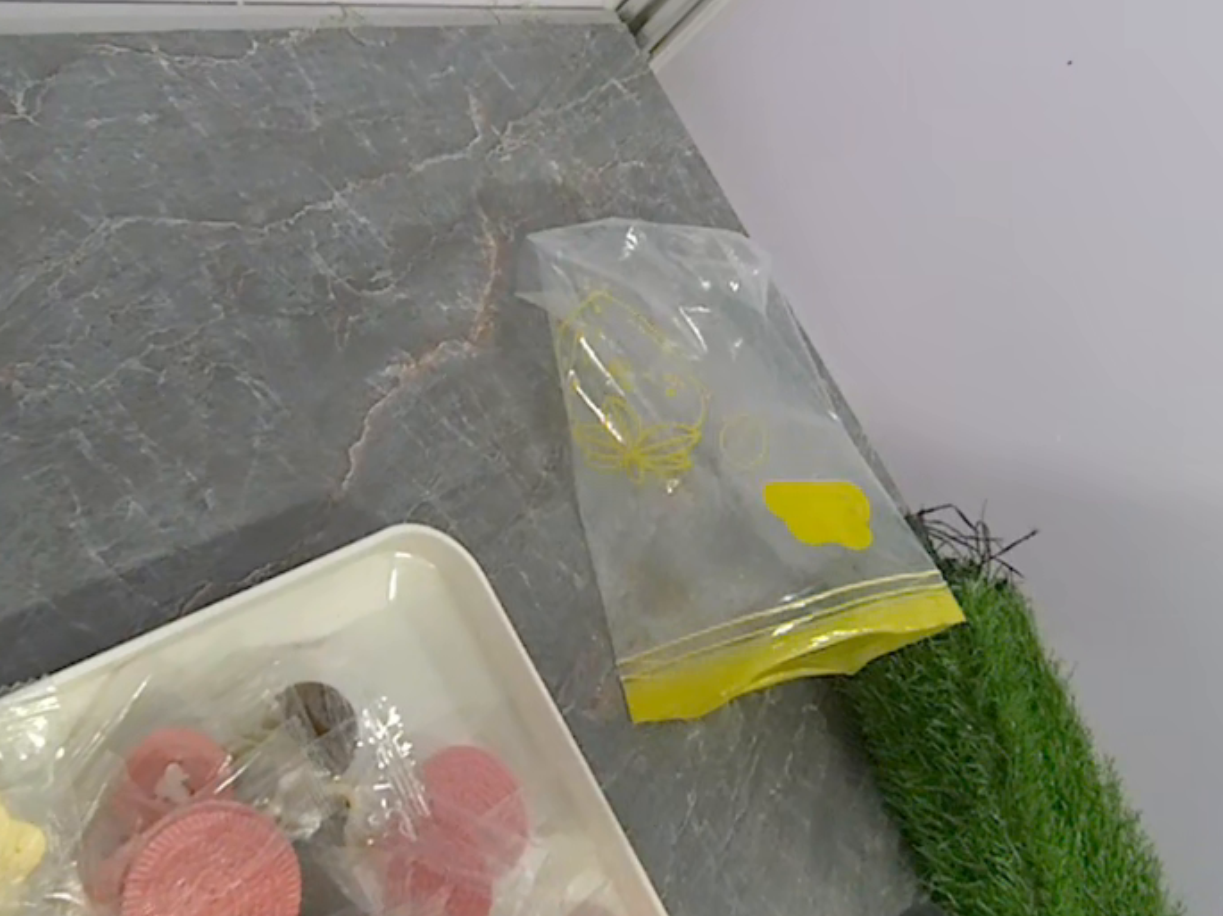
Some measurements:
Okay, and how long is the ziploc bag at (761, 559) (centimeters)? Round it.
20

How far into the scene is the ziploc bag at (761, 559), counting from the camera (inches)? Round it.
19

